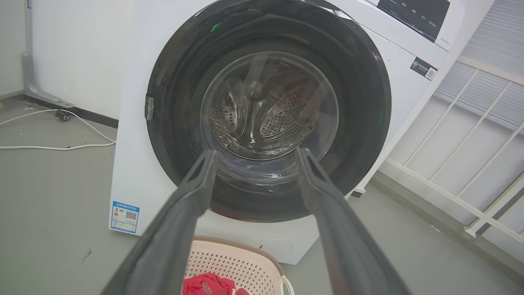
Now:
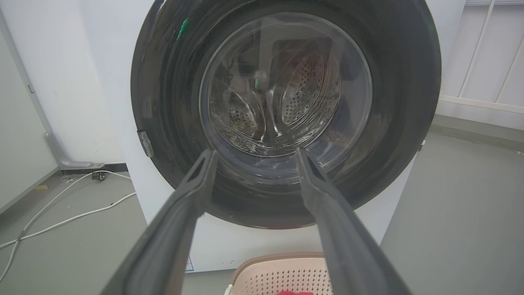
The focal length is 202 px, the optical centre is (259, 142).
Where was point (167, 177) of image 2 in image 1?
[153, 142]
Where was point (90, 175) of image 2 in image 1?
[54, 111]
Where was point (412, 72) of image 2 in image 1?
[364, 132]
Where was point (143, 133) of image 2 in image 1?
[151, 98]
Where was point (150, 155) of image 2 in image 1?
[148, 118]
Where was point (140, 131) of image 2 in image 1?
[149, 95]
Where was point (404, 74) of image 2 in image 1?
[359, 132]
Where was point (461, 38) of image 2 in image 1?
[422, 120]
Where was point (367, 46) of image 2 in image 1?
[342, 102]
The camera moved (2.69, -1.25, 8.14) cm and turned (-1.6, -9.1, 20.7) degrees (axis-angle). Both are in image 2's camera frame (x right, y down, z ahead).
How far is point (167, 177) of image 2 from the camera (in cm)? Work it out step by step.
Match in image 1: (153, 142)
Lens distortion: small
With the camera's turn undone = (153, 142) rotated by (1.6, 9.1, -20.7) degrees = (196, 166)
Shift in x = 196 - 167 = 29 px
Pixels from centre = 196 - 259 = -63 px
Depth = (focal length × move right - pixels from centre × move ahead) / shift = (202 × 2.69 - (-63) × 8.14) / 29 = (543.38 - (-512.82)) / 29 = 1056.2 / 29 = 36.4 cm
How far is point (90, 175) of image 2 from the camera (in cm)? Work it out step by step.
Match in image 1: (54, 111)
Lens distortion: too large to triangulate
Depth by eye ≈ 102.9 cm
